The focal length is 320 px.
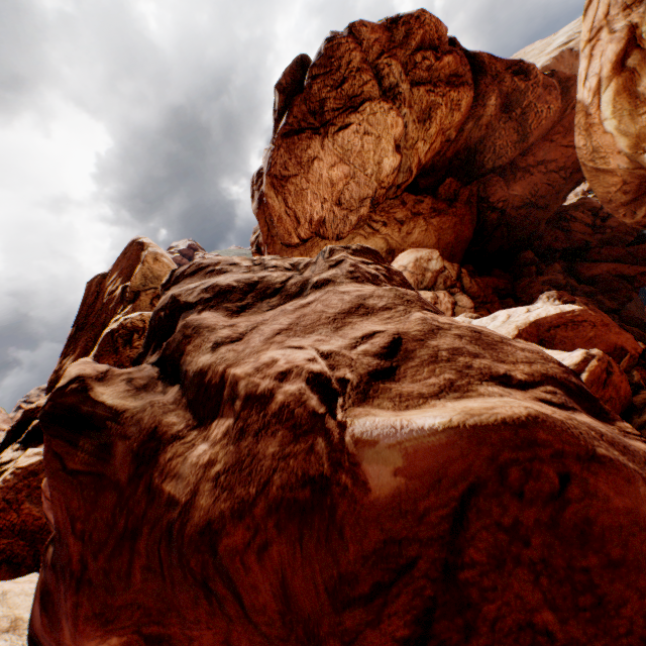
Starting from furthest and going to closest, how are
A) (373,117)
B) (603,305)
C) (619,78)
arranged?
(603,305) → (373,117) → (619,78)

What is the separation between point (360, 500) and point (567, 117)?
42.2 m

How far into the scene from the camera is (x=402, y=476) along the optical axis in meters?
4.78

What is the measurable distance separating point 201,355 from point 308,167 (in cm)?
2471

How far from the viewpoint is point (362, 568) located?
472 cm

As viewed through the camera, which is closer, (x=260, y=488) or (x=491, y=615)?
(x=491, y=615)

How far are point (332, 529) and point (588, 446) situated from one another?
13.0 feet

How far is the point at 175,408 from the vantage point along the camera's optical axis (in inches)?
318

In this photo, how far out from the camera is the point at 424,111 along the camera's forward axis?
27219mm

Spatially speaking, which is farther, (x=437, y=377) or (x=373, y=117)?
(x=373, y=117)

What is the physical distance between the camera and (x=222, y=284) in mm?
11797

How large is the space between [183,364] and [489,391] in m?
7.47

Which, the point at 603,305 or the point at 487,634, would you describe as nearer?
the point at 487,634

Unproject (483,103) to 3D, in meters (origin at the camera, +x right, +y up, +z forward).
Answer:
(14.36, 19.58, 28.81)

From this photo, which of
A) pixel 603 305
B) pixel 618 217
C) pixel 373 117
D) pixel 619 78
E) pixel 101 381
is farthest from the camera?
pixel 603 305

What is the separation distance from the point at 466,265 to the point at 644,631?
3876 cm

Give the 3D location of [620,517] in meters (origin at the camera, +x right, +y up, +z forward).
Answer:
(4.16, -2.72, 4.52)

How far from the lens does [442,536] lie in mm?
4496

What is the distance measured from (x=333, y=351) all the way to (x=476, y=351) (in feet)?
10.5

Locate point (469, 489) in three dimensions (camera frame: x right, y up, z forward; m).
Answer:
(2.08, -2.35, 4.57)

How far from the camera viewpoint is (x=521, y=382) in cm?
651

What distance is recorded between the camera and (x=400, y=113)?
26953 mm

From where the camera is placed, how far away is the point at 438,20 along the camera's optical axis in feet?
83.1
